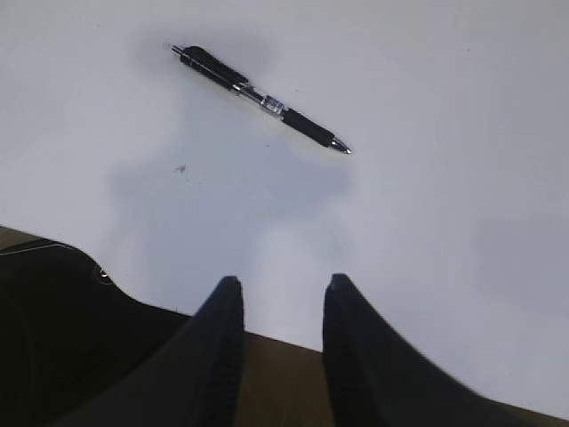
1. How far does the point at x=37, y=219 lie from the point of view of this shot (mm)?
303 millimetres
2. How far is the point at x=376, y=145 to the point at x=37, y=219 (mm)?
244 millimetres
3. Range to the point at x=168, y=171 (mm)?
311 millimetres
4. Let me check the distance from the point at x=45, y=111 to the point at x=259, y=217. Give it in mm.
167 millimetres
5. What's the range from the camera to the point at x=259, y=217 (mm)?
313 millimetres
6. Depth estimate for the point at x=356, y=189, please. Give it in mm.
319 millimetres
